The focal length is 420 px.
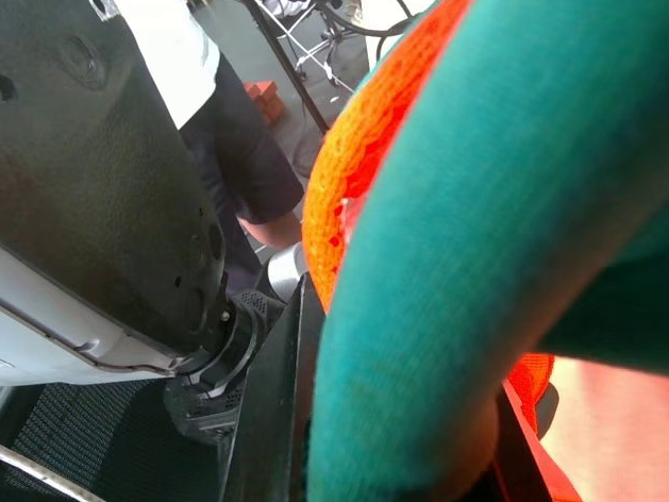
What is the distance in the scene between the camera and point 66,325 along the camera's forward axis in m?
0.147

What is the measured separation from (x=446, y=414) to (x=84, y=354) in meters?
0.156

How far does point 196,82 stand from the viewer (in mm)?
622

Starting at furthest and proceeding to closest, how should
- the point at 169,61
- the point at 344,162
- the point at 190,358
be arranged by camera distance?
the point at 169,61, the point at 190,358, the point at 344,162

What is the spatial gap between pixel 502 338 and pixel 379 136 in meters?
0.031

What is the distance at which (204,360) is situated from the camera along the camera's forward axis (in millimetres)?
265

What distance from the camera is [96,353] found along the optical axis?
16.2cm

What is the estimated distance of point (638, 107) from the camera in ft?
0.128

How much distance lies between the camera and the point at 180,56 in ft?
2.026

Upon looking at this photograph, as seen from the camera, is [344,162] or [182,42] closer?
[344,162]

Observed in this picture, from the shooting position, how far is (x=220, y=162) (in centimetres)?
74.2

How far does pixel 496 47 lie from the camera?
0.135ft

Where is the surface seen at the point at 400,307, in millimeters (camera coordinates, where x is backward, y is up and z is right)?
(-48, -6, 7)

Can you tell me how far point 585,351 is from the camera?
0.062 metres

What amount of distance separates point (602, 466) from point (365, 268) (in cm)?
22.5

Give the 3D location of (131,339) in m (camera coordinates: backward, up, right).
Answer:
(-0.177, -0.038, -0.087)

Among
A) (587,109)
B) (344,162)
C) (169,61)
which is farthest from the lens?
(169,61)

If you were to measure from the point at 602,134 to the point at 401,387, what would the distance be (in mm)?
34

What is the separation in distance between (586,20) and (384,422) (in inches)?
1.83

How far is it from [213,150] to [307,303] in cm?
67.3

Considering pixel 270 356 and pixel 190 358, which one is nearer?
pixel 270 356

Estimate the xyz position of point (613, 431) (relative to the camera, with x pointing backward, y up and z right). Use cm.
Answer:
(-21.0, -9.1, 14.0)

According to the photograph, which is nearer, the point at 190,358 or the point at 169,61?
the point at 190,358
